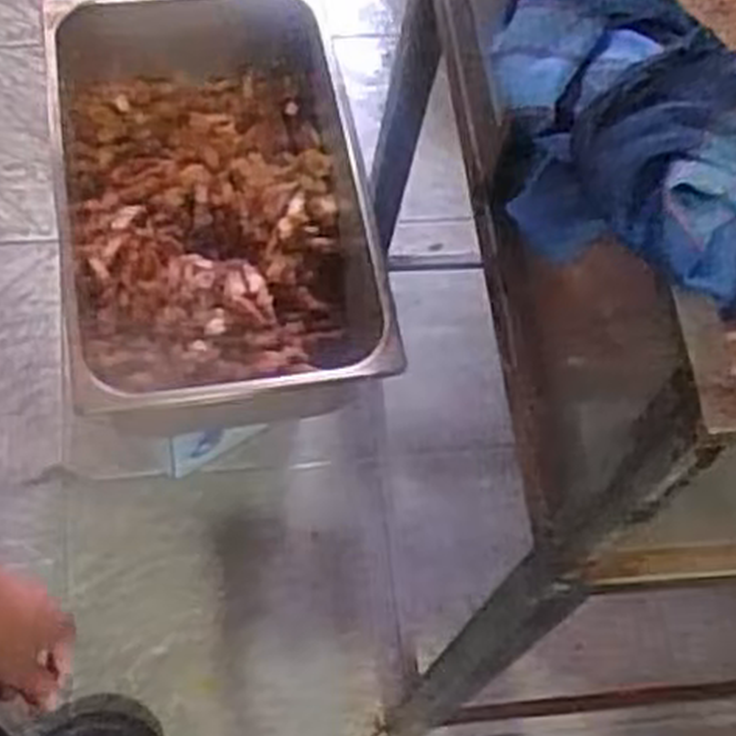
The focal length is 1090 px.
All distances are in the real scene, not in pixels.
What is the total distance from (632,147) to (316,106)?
0.812m

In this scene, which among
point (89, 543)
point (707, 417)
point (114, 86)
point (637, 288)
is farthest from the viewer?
point (89, 543)

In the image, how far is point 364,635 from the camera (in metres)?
1.417

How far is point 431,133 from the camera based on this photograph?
66.30 inches

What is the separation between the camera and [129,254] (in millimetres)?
1183

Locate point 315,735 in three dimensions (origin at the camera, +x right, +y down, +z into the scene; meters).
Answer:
(-0.067, 0.455, 1.353)

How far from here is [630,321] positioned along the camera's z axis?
3.795ft

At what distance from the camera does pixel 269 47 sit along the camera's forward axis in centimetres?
128.7

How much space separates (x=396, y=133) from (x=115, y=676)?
755 mm

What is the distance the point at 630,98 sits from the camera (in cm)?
53.9

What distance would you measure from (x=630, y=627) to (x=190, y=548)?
0.600 meters

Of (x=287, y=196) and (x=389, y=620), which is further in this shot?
(x=389, y=620)

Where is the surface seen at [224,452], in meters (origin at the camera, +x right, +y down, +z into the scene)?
(-0.199, 0.116, 1.498)

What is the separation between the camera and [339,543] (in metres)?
1.468

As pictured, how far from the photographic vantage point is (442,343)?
5.400 feet

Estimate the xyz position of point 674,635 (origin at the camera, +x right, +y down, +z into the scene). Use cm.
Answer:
(40.3, 35.3, 146.4)

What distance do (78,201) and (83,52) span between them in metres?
0.207

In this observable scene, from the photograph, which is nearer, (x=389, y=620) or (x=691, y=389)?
(x=691, y=389)

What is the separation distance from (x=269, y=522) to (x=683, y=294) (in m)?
1.024

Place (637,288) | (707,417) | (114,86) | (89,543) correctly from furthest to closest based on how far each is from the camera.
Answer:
(89,543)
(114,86)
(637,288)
(707,417)

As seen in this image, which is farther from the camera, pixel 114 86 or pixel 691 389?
pixel 114 86

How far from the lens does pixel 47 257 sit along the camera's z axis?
5.232 feet

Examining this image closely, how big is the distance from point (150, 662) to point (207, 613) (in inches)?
3.71
